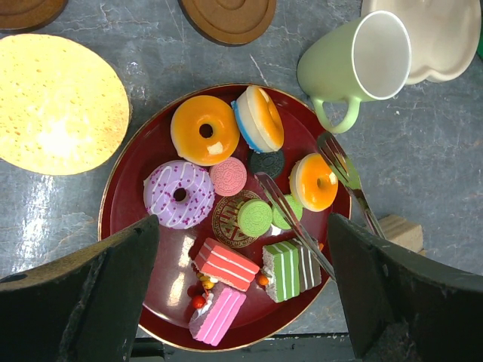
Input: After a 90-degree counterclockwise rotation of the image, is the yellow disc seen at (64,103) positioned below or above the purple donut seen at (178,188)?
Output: Below
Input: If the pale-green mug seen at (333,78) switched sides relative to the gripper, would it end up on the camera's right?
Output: No
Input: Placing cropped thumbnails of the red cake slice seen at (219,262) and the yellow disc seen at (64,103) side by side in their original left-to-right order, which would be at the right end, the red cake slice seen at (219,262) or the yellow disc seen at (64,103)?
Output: The red cake slice
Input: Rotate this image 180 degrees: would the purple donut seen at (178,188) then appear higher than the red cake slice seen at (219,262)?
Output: No
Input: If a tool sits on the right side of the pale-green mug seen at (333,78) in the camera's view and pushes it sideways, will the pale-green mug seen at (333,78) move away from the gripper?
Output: No
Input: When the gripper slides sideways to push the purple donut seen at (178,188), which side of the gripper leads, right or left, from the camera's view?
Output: Left
